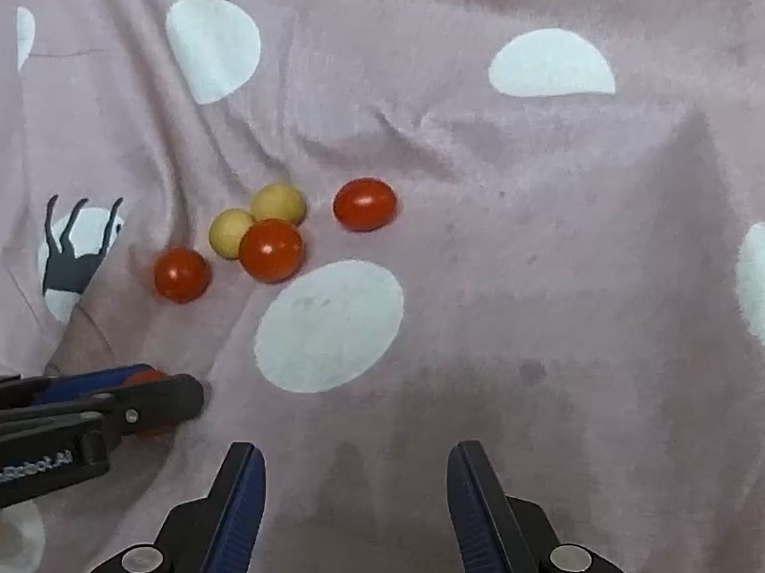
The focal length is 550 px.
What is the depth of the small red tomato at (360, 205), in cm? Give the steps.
Physical span ≈ 3.1 cm
Edges: (333, 205), (397, 205)
Apparent span = 397 - 333 = 64 px
Depth = focal length × physical span / apparent span = 550 × 3.1 / 64 = 26.6 cm
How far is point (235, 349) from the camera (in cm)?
24.5
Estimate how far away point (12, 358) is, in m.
0.286
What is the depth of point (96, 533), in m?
0.189
